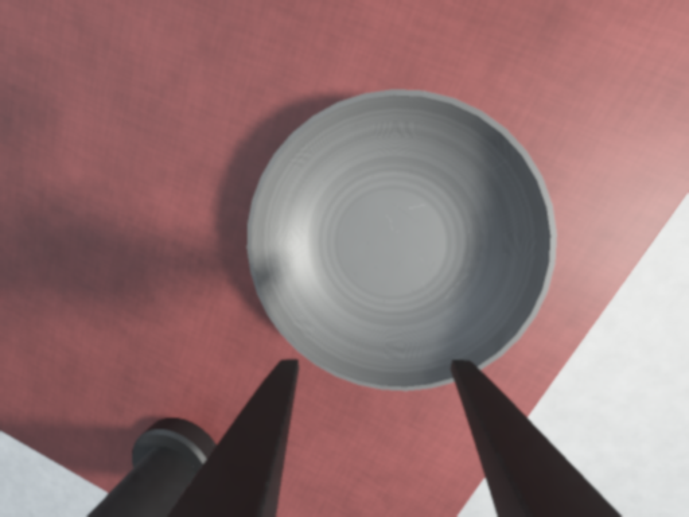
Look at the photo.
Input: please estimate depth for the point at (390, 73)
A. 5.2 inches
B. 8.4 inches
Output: B
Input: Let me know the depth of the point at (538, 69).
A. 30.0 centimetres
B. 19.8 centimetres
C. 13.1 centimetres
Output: B
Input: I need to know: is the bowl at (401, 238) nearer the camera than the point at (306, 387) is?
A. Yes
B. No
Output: A
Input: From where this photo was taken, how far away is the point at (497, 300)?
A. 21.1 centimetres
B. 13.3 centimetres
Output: A
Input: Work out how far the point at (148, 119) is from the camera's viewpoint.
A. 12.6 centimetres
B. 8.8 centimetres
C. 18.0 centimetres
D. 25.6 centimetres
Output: D
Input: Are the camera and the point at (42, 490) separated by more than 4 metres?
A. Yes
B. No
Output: B
